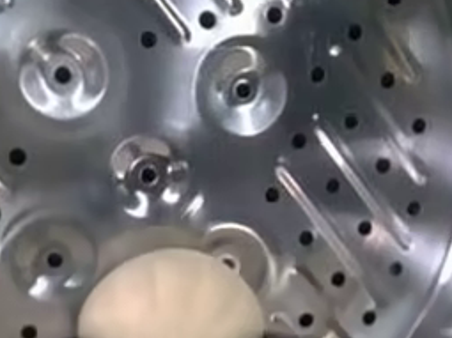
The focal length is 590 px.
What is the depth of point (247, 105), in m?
0.238
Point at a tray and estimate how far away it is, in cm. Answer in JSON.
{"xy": [119, 103], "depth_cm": 22.9}
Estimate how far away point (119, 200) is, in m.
0.236
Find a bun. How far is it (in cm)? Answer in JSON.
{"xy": [172, 321], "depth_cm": 22.5}
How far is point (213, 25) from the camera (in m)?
0.232
